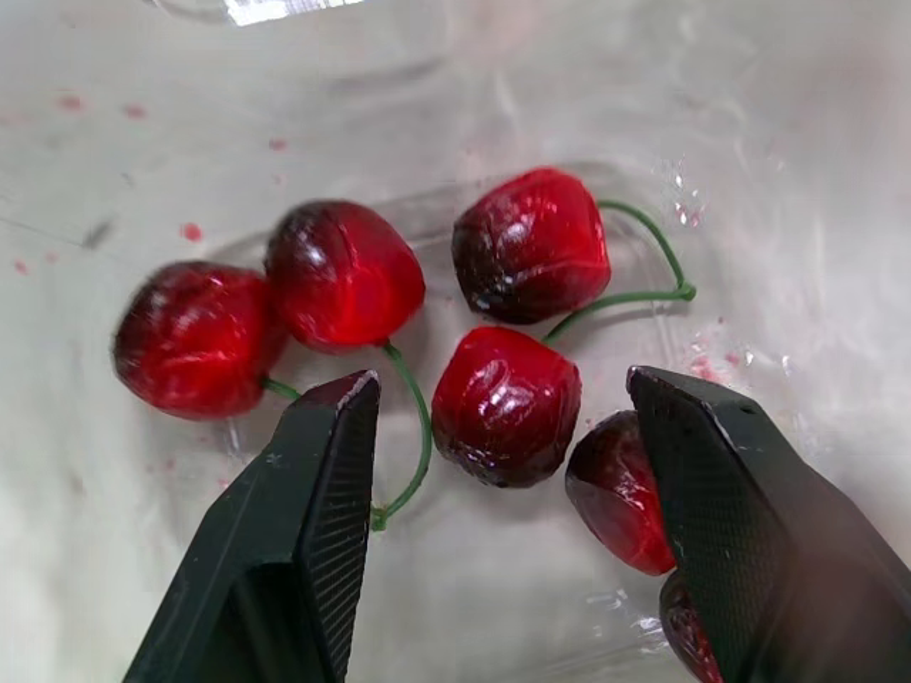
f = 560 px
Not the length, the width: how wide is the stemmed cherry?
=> 3.2 centimetres
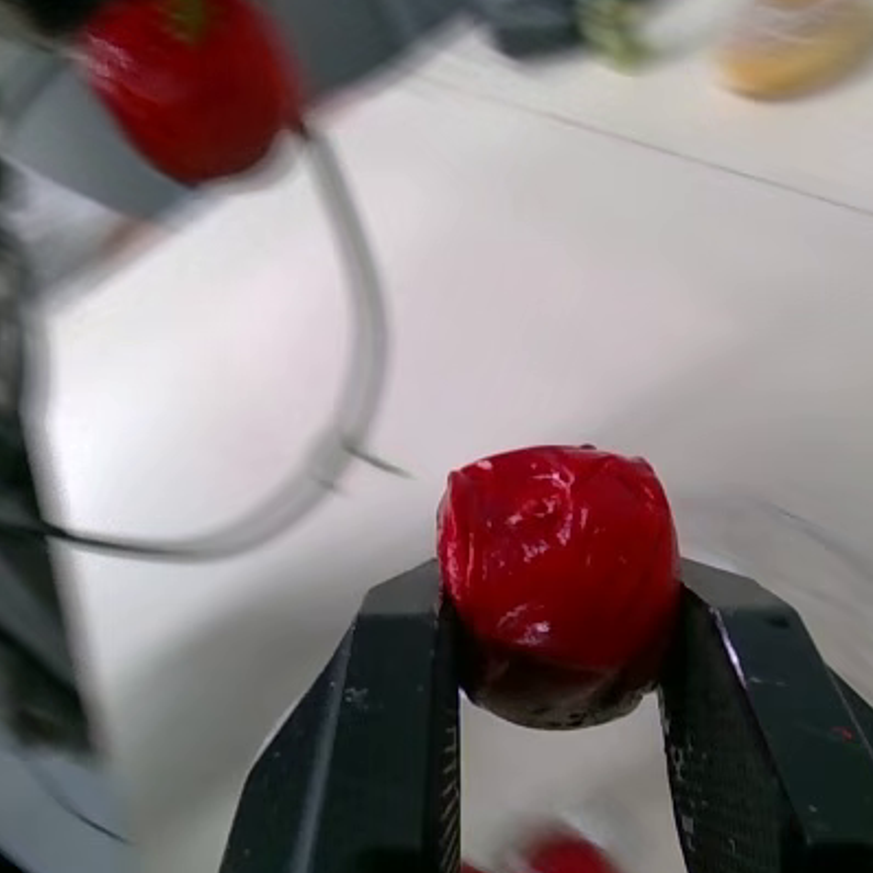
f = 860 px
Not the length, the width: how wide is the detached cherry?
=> 2.2 centimetres
